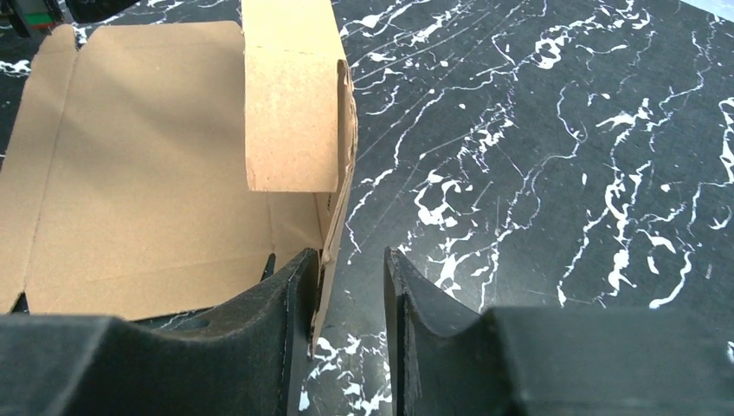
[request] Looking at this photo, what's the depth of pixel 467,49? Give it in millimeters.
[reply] Approx. 323 millimeters
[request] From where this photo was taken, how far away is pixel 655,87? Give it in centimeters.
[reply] Approx. 31.8 centimeters
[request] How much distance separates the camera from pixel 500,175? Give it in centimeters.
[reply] Approx. 26.0 centimeters
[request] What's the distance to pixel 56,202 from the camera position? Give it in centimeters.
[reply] Approx. 22.5 centimeters
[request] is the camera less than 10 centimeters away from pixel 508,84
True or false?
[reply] False
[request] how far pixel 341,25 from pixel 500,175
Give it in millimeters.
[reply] Approx. 193 millimeters
